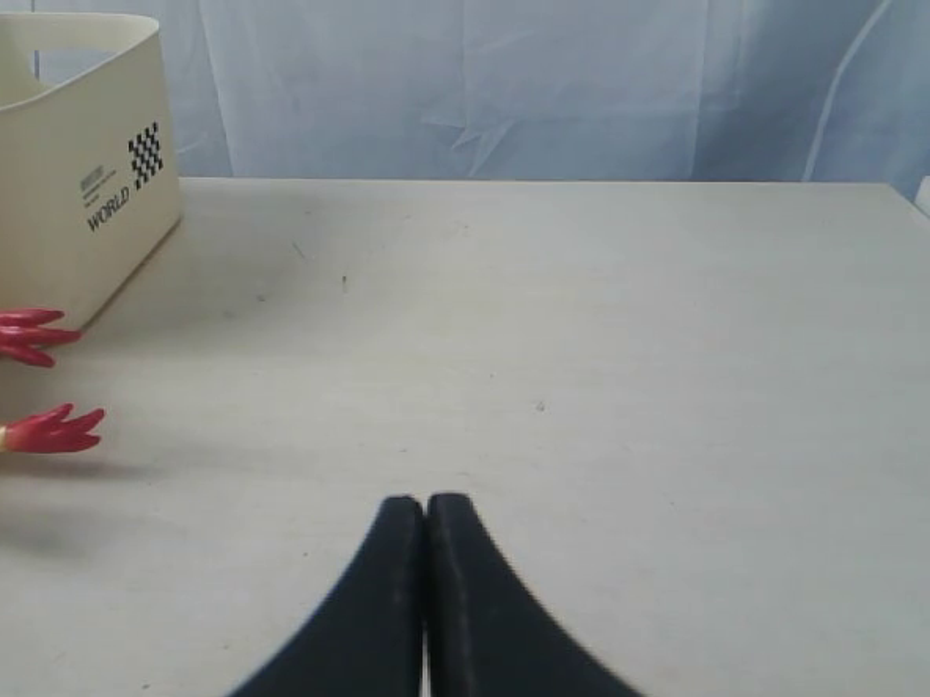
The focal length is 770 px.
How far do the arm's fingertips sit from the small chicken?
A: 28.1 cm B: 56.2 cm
A
